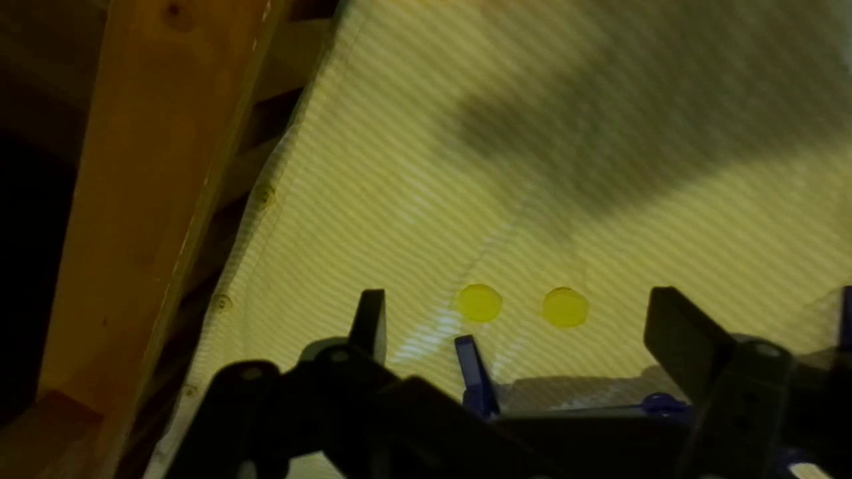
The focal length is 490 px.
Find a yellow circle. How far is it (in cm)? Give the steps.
Pixel: (480, 303)
Edge pixels: (455, 301), (502, 305)
Apparent size = √((502 − 455)² + (305 − 301)²) = 47 px
Real size ≈ 3.5 cm
Depth = focal length × real size ÷ apparent size = 490 × 3.5 ÷ 47 = 36.5 cm
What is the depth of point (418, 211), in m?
0.339
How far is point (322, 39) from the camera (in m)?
0.298
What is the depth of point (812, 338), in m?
0.319
